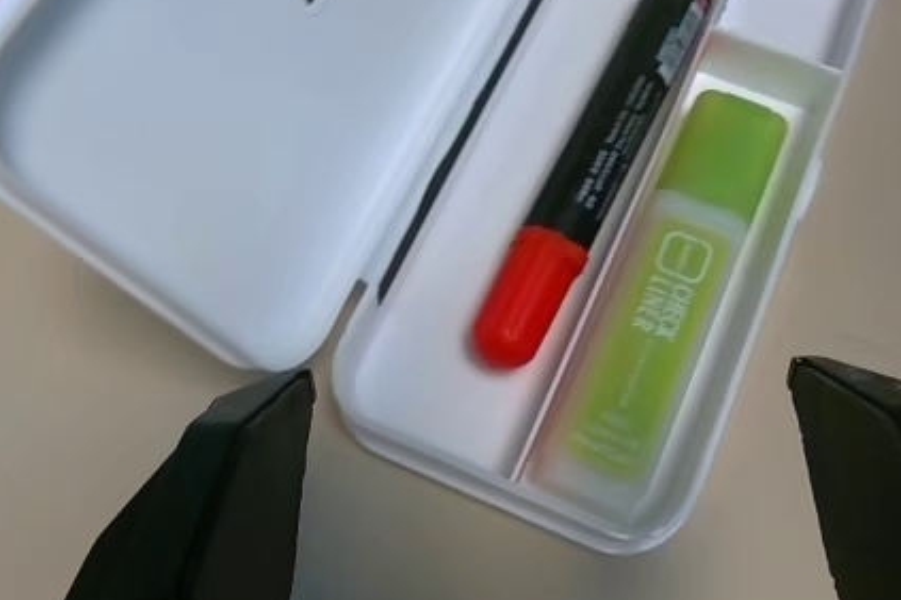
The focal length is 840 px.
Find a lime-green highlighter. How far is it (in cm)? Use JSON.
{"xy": [627, 381], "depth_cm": 18.9}
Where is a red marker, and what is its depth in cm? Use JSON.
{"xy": [546, 258], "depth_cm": 19.6}
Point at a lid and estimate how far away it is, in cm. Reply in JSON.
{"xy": [216, 77], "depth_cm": 15.8}
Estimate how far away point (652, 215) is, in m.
0.205
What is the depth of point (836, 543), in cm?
10.7
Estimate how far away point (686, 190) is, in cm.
20.5
